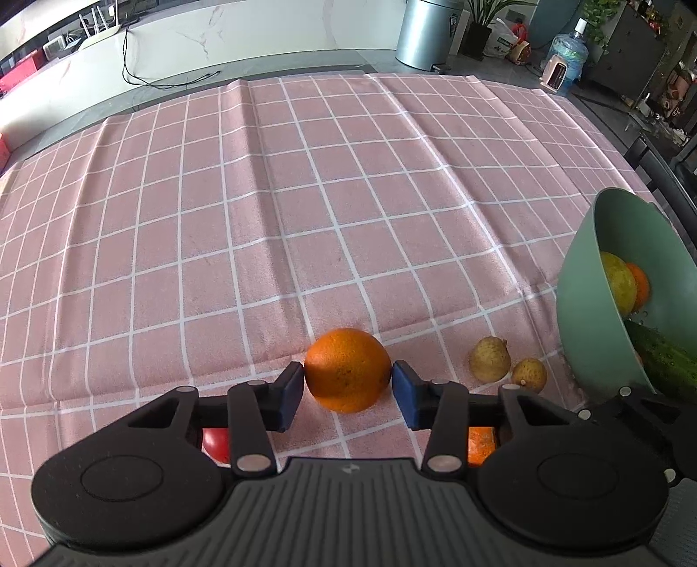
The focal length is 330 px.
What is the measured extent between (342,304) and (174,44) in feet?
4.82

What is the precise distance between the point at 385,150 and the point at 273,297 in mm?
177

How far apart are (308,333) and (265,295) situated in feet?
0.12

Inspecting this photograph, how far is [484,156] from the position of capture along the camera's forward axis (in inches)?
11.82

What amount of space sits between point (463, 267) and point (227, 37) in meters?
1.46

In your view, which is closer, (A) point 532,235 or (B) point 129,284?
(B) point 129,284

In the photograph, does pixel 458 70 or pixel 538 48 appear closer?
pixel 458 70

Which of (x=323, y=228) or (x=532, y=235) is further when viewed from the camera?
(x=532, y=235)

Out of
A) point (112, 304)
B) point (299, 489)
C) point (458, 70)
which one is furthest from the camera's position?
point (458, 70)

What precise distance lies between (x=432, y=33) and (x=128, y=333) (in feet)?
5.03

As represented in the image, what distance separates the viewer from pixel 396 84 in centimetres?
35.3

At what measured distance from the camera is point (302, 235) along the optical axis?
227 mm

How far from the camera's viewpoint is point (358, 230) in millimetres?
234

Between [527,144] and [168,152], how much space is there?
0.41m

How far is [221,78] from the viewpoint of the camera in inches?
41.22

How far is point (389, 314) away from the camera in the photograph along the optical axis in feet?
0.68

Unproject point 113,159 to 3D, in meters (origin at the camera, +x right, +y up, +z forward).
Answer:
(-0.245, 0.137, 0.250)

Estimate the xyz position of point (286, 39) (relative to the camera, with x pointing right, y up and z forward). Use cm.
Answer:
(-28.7, 113.1, 111.8)

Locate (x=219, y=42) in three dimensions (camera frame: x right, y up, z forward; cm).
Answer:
(-56.2, 107.0, 101.2)

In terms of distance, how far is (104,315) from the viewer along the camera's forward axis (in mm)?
180

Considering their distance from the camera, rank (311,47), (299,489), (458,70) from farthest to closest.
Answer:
(458,70) > (311,47) > (299,489)

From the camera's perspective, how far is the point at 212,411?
8.5 centimetres

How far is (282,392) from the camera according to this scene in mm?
106
